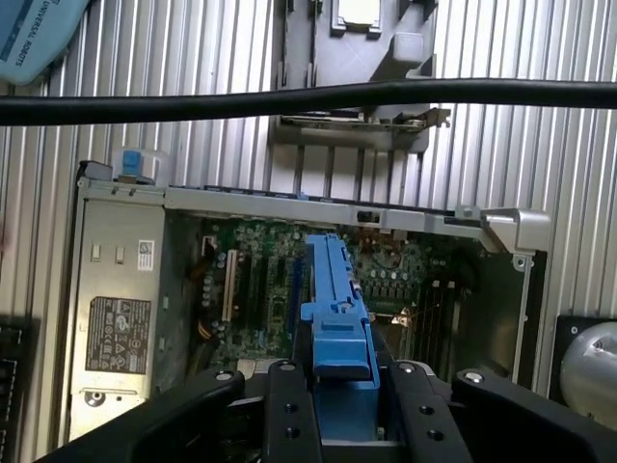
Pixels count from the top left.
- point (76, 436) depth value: 0.32 metres
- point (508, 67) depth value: 0.51 metres
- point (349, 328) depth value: 0.12 metres
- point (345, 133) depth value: 0.49 metres
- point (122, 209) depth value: 0.32 metres
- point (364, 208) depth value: 0.33 metres
